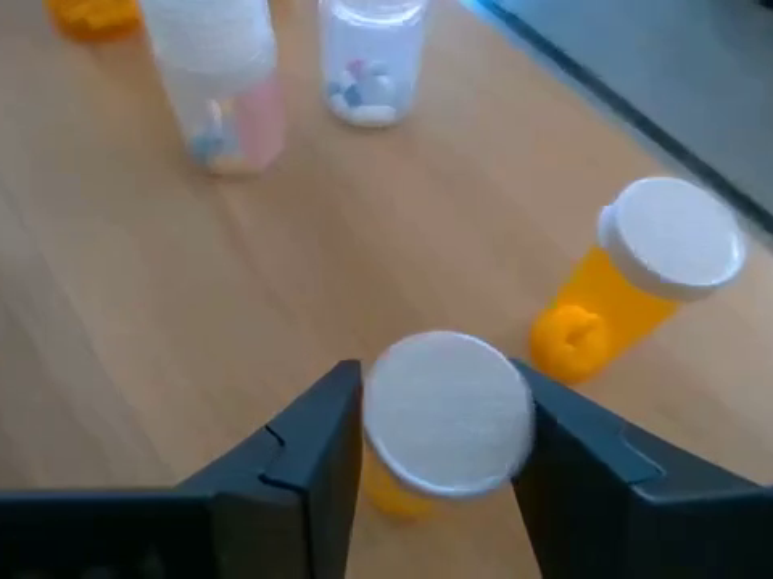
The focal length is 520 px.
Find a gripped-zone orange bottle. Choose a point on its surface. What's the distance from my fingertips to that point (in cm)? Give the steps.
Where the fingertips would meet: pixel (439, 380), depth ≈ 10.9 cm
Gripped-zone orange bottle: pixel (450, 409), depth ≈ 8.0 cm
Forward = object depth - fingertip depth = 8.0 - 10.9 = -2.9 cm
Right of the fingertips ≈ -0.1 cm
Down from the fingertips ≈ -0.1 cm
Distance = √(forward² + right² + down²) = √((-2.9)² + (-0.1)² + (-0.1)²) = 2.9 cm
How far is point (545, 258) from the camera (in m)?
0.167
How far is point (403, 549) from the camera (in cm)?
12.6
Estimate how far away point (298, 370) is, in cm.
14.4
